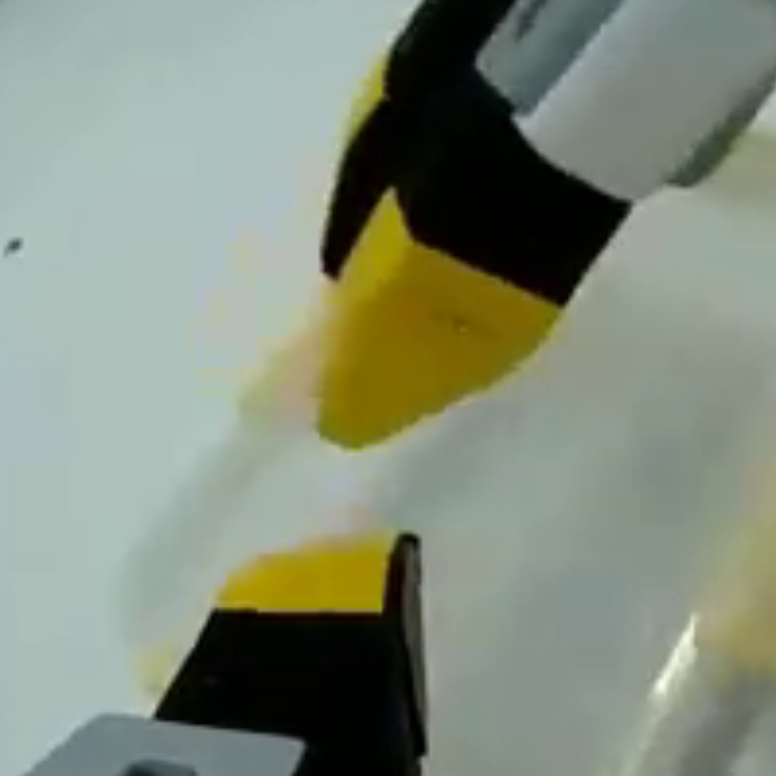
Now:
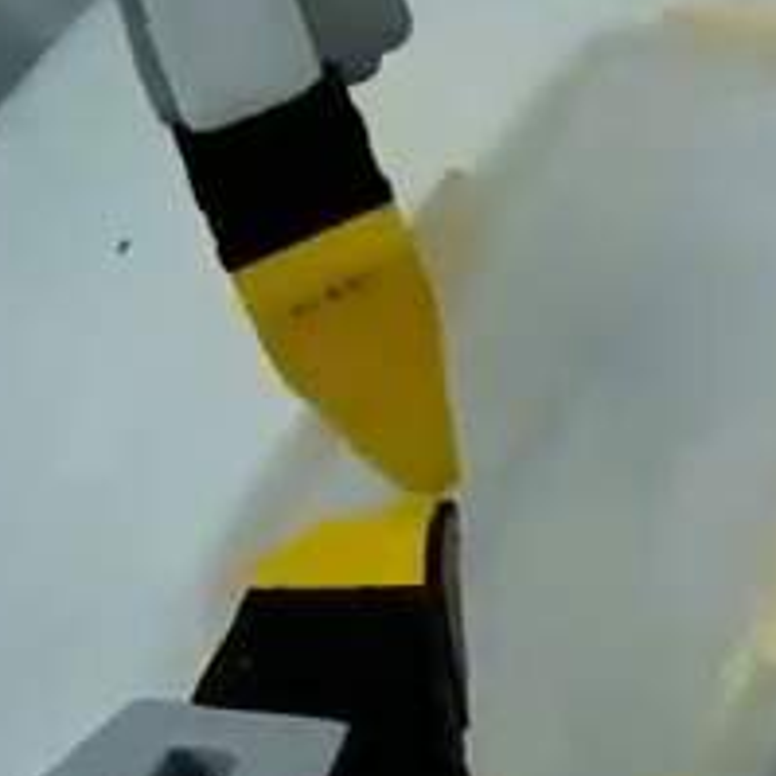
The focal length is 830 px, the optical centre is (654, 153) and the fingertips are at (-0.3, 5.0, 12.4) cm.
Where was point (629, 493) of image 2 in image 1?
[542, 538]
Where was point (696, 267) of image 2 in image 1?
[611, 338]
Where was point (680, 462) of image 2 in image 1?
[590, 513]
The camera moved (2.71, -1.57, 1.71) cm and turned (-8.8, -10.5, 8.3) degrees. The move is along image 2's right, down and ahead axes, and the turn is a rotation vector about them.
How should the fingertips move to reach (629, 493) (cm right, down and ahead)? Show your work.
Match in image 1: (542, 538)
Lens distortion: noticeable, but triangulation still works here
Without the rotation = (542, 538) rotated by (8.8, 10.5, -8.3) degrees = (741, 392)
Disparity in x = 741 - 629 = 112 px
Pixels from centre = 741 - 654 = 87 px
Depth = (focal length · move right - pixels from centre · move ahead) / disparity = (830 · 2.71 - 87 · 1.71) / 112 = (2249.3 - 148.77) / 112 = 2100.53 / 112 = 18.8 cm
Right of the camera ≈ -0.6 cm
Down from the camera ≈ 8.2 cm
Offset = (right, down, depth) - fingertips = (-0.6, 8.2, 18.8) - (-0.3, 5.0, 12.4) = (-0.3, 3.2, 6.4) cm
Would closing now pinch that exact spot? no
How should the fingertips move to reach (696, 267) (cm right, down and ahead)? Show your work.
Match in image 1: (611, 338)
Lens distortion: small
Without the rotation = (611, 338) rotated by (8.8, 10.5, -8.3) degrees = (781, 202)
Disparity in x = 781 - 696 = 85 px
Pixels from centre = 781 - 654 = 127 px
Depth = (focal length · move right - pixels from centre · move ahead) / disparity = (830 · 2.71 - 127 · 1.71) / 85 = (2249.3 - 217.17) / 85 = 2032.13 / 85 = 23.9 cm
Right of the camera = (x - centre x) · depth / focal length = (696 - 654) · 23.9 / 830 = 1.2 cm
Down from the camera = (y - centre y) · depth / focal length = (267 - 153) · 23.9 / 830 = 3.3 cm
Offset = (right, down, depth) - fingertips = (1.2, 3.3, 23.9) - (-0.3, 5.0, 12.4) = (1.5, -1.7, 11.5) cm
Would closing now pinch that exact spot? no
